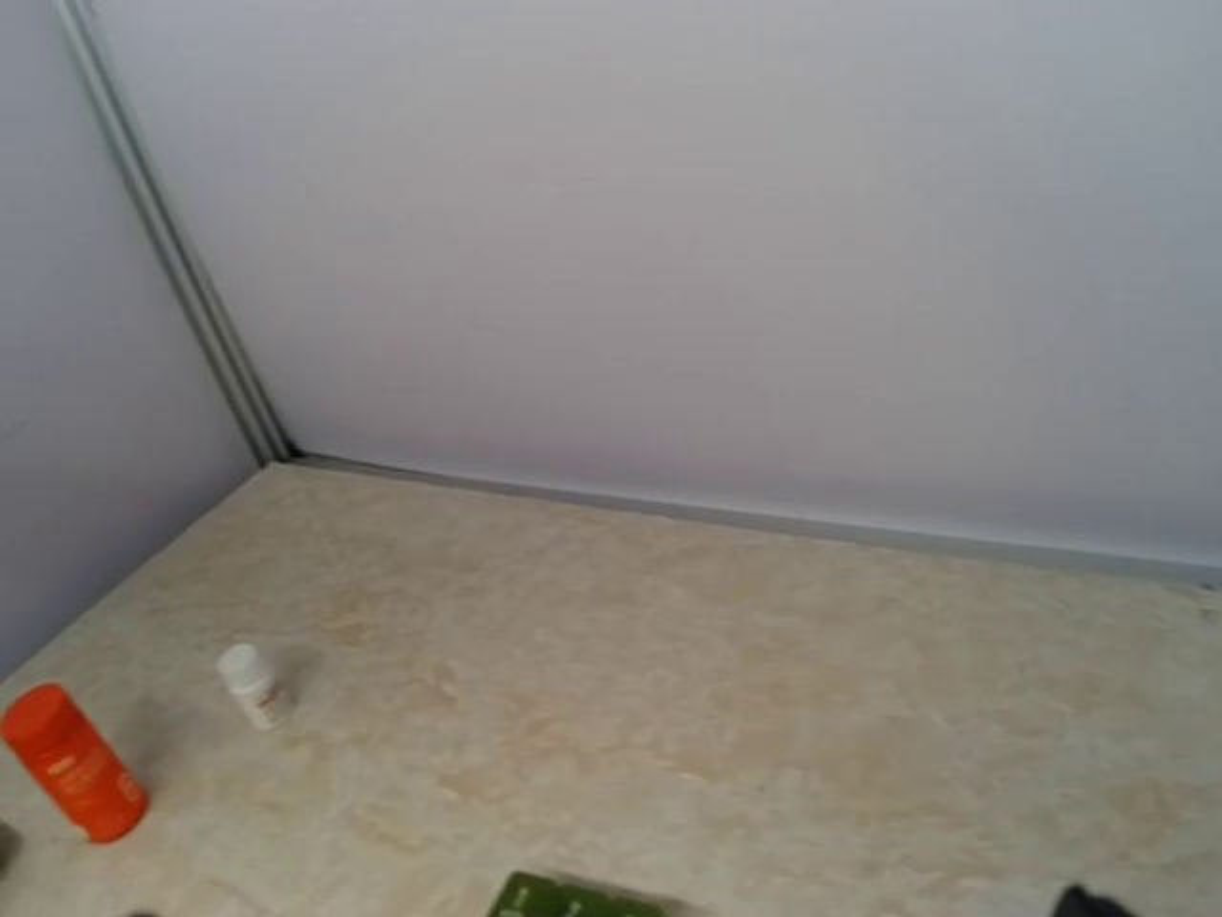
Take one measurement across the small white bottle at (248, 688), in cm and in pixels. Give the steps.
Physical size ≈ 3.4 cm
Edges: (234, 698), (274, 672)
Size in the image = √((274 - 234)² + (698 - 672)²) = 48 px
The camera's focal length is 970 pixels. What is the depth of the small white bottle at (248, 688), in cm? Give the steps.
Depth = focal length · physical size / size in the image = 970 · 3.4 / 48 = 68.7 cm
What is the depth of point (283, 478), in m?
1.011
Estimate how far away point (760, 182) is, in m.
0.598
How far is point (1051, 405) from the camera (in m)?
0.574
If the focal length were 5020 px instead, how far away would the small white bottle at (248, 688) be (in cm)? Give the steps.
Depth = focal length · physical size / size in the image = 5020 · 3.4 / 48 = 355.6 cm
